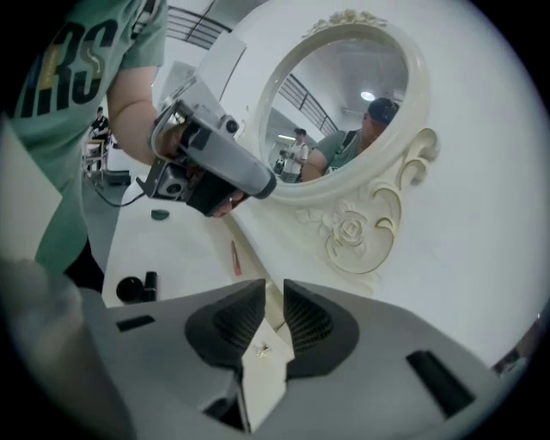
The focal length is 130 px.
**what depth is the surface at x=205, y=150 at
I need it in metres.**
The depth is 0.089 m.

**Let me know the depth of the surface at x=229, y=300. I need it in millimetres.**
That's 67 mm.

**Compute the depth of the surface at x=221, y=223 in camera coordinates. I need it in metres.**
The camera is 0.403 m from the surface at x=221, y=223.

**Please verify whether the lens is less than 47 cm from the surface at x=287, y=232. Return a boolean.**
True

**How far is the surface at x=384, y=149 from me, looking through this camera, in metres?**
Its depth is about 0.170 m.

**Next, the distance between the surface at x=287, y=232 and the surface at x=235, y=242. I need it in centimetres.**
Around 14.7 cm.

